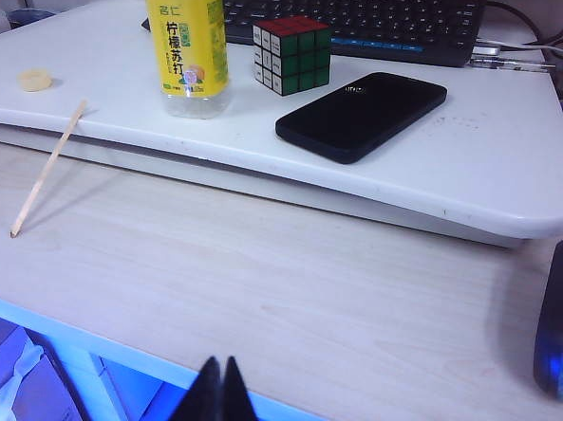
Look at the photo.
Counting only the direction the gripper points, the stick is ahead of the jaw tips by 32.5 cm.
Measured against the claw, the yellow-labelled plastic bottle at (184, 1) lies left.
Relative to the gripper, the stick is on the left.
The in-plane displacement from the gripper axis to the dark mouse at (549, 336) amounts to 15.2 cm right and 9.6 cm down.
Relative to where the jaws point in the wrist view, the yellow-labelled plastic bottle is 3.2 cm up.
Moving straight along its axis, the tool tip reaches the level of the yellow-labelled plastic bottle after 30.0 cm.
